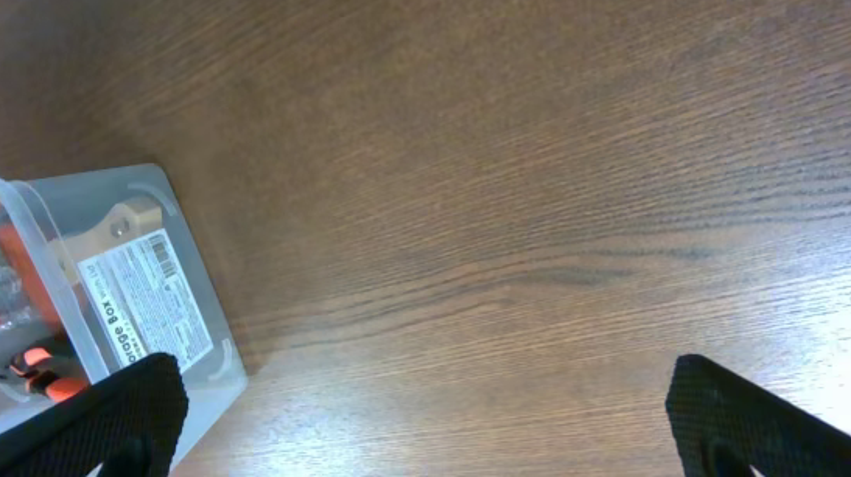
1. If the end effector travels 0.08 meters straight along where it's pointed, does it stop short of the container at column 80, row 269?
yep
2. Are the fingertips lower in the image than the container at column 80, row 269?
yep
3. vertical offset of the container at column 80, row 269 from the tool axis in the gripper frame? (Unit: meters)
0.065 down
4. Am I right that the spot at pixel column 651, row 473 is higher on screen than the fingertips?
nope
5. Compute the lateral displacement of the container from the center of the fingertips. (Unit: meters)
0.170 to the left
